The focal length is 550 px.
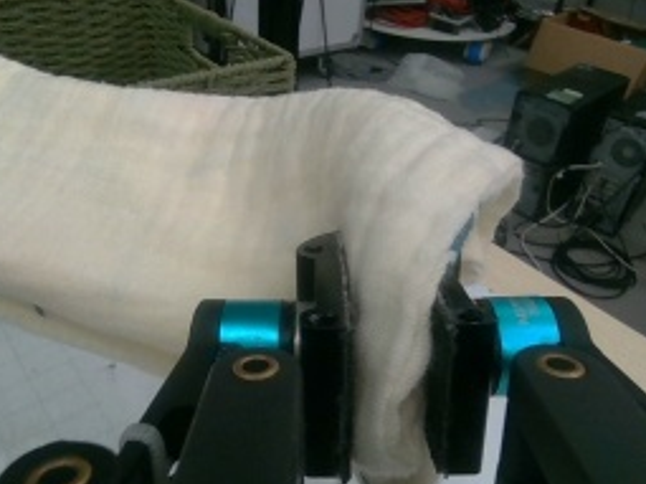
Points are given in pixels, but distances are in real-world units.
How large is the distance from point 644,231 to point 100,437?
1.80 metres

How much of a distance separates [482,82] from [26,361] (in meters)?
2.65

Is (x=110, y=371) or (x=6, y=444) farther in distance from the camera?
(x=110, y=371)

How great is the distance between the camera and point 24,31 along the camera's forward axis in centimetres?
52.0

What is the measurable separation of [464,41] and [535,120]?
1.66m

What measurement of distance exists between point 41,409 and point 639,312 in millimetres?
1461

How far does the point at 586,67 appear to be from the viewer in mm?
1748

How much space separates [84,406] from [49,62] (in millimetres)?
392

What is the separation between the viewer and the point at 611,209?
1.59 m

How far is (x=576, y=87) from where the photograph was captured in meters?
1.59

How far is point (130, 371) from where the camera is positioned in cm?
32.0

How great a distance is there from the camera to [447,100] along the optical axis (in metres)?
2.46

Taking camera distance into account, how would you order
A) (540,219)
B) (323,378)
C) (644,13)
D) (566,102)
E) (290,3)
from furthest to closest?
1. (644,13)
2. (540,219)
3. (566,102)
4. (290,3)
5. (323,378)

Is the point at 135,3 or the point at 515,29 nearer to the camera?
the point at 135,3

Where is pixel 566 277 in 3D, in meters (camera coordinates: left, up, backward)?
(-0.651, -0.096, -1.478)

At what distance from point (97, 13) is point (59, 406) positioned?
1.368 feet

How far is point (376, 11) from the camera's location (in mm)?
2880

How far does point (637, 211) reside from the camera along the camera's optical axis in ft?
5.87

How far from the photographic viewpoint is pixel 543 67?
8.221 ft

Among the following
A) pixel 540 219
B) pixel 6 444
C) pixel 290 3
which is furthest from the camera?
pixel 540 219

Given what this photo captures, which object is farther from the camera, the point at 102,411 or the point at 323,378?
the point at 102,411

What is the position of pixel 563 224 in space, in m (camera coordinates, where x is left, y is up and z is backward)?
(-0.719, 0.052, -1.656)

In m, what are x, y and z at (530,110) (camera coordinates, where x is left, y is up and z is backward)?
(-0.578, 0.366, -1.551)
